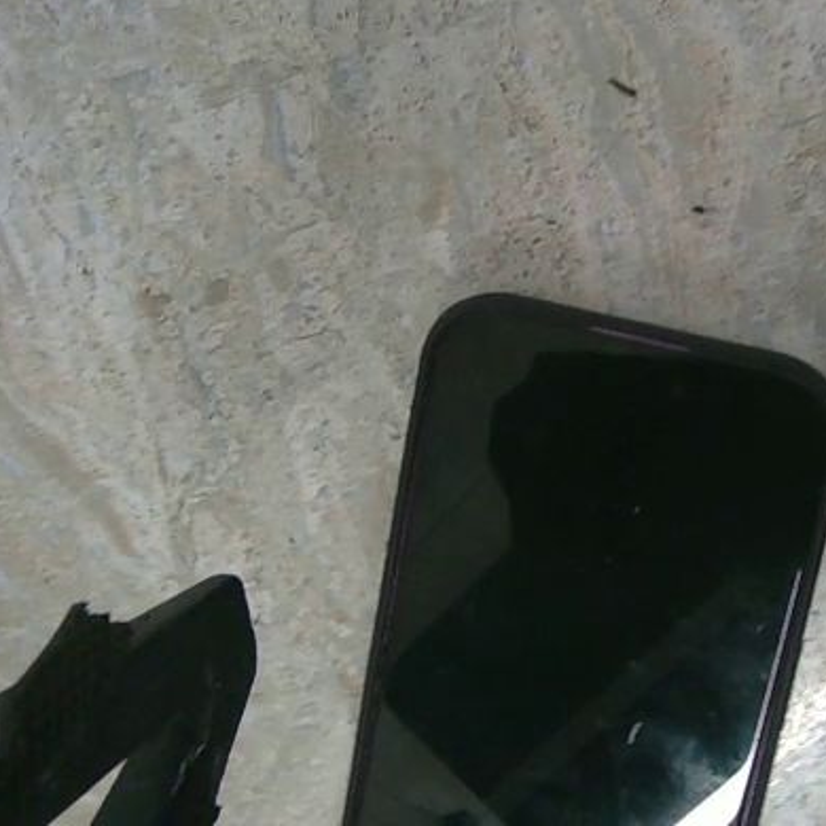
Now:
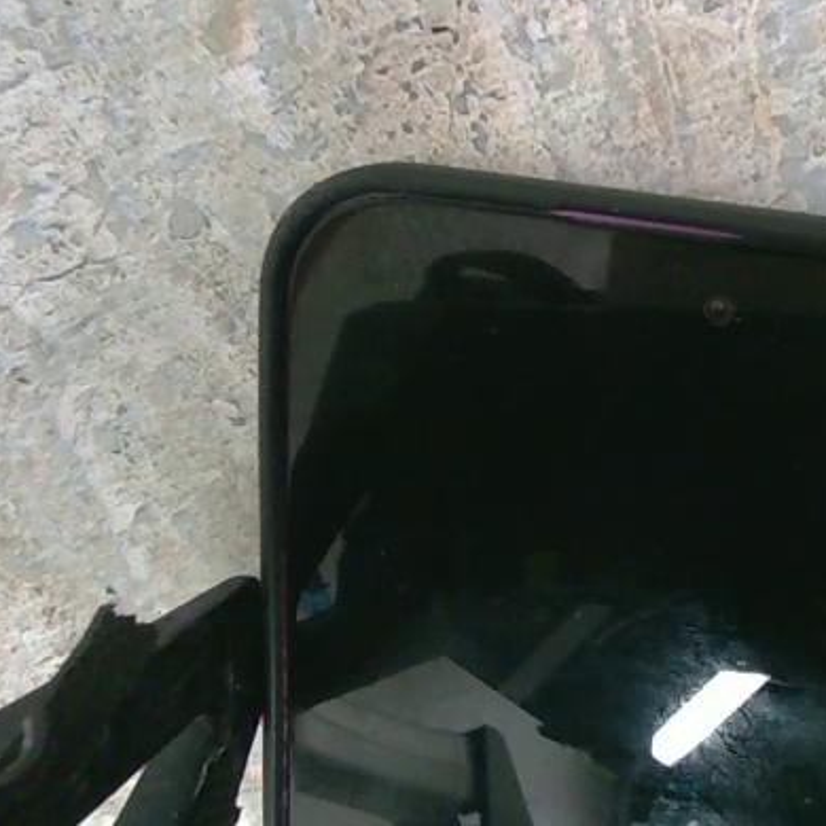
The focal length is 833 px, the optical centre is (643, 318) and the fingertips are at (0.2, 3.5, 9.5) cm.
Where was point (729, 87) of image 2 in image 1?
[711, 270]
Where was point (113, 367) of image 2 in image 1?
[325, 395]
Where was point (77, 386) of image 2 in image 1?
[301, 405]
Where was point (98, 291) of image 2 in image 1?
[327, 348]
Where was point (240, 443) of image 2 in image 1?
[393, 451]
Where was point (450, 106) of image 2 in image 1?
[551, 265]
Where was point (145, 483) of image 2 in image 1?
[329, 471]
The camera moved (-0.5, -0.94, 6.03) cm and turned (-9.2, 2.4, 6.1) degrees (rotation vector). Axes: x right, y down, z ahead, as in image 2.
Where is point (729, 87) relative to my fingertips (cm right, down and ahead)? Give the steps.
Same point in image 1: (711, 270)
Lens distortion: small
Without the rotation = (711, 270) rotated by (9.2, -2.4, -6.1) degrees = (664, 129)
Disparity in x = 664 − 729 = -65 px
Pixels from centre = 664 − 643 = 21 px
Depth = (focal length × move right − pixels from centre × move ahead) ÷ disparity = (833 × (-0.5) − 21 × 6.03) ÷ (-65) = (-416.5 − 126.63) ÷ (-65) = -543.13 ÷ (-65) = 8.4 cm
Right of the camera = (x − centre x) × depth ÷ focal length = (729 − 643) × 8.4 ÷ 833 = 0.9 cm
Down from the camera = (y − centre y) × depth ÷ focal length = (87 − 318) × 8.4 ÷ 833 = -2.3 cm
Offset = (right, down, depth) − fingertips = (0.9, -2.3, 8.4) − (0.2, 3.5, 9.5) = (0.7, -5.8, -1.1) cm
Between the fingers? no
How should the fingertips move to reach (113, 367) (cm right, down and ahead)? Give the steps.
Same point in image 1: (325, 395)
Lens distortion: small
Without the rotation = (325, 395) rotated by (9.2, -2.4, -6.1) degrees = (289, 297)
Disparity in x = 289 − 113 = 176 px
Pixels from centre = 289 − 643 = -354 px
Depth = (focal length × move right − pixels from centre × move ahead) ÷ disparity = (833 × (-0.5) − (-354) × 6.03) ÷ 176 = (-416.5 − (-2134.62)) ÷ 176 = 1718.12 ÷ 176 = 9.8 cm
Right of the camera = (x − centre x) × depth ÷ focal length = (113 − 643) × 9.8 ÷ 833 = -6.2 cm
Down from the camera = (y − centre y) × depth ÷ focal length = (367 − 318) × 9.8 ÷ 833 = 0.6 cm
Offset = (right, down, depth) − fingertips = (-6.2, 0.6, 9.8) − (0.2, 3.5, 9.5) = (-6.4, -2.9, 0.3) cm
Between the fingers? no
